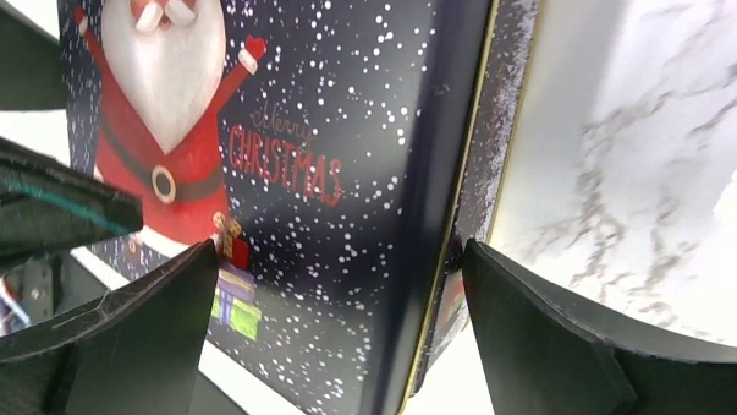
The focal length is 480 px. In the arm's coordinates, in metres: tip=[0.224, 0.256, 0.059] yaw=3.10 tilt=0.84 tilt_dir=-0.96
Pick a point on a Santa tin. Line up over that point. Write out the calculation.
Santa tin: pixel (276, 55)
Where the gripper would land: (337, 255)
Offset right in the image ≈ -0.003 m
Offset up in the image ≈ 0.059 m
Image right, in the arm's axes = (cos(yaw), sin(yaw)) = (cos(3.10), sin(3.10)) = (-0.999, 0.042)
Image up, in the arm's axes = (-sin(yaw), cos(yaw)) = (-0.042, -0.999)
Move = offset right * image right + offset up * image up = -0.003 * (-0.999, 0.042) + 0.059 * (-0.042, -0.999) = (0.001, -0.059) m
Goal = tip + move = (0.224, 0.256) + (0.001, -0.059) = (0.225, 0.197) m
Distance to move = sqrt(0.001^2 + (-0.059)^2) = 0.059 m
Already lined up (within 0.02 m)? 0.059 >= 0.02, so no
